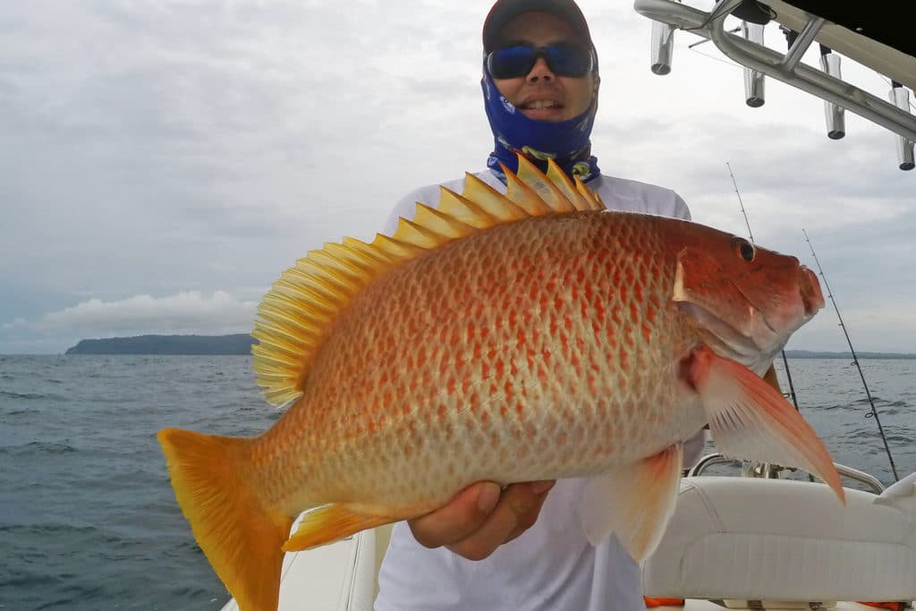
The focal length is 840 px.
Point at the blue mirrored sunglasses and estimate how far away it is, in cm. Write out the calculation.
Pixel: (530, 55)
Edge pixels: (487, 63), (590, 58)
Size in pixels = √((590 − 487)² + (63 − 58)²) = 103 px
Real size ≈ 14.3 cm
Distance from the camera = focal length × real size / size in pixels = 840 × 14.3 / 103 = 116.6 cm
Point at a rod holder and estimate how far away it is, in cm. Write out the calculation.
Pixel: (829, 106)
Edge pixels: (828, 48), (836, 140)
Size in pixels = √((836 − 828)² + (140 − 48)²) = 92 px
Real size ≈ 21.8 cm
Distance from the camera = focal length × real size / size in pixels = 840 × 21.8 / 92 = 199.0 cm
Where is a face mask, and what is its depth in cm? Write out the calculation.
Pixel: (538, 137)
Edge pixels: (487, 117), (597, 160)
Size in pixels = √((597 − 487)² + (160 − 117)²) = 118 px
Real size ≈ 16.5 cm
Distance from the camera = focal length × real size / size in pixels = 840 × 16.5 / 118 = 117.5 cm
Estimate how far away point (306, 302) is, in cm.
84.0
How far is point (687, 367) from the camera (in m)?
0.744
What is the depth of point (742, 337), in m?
0.767
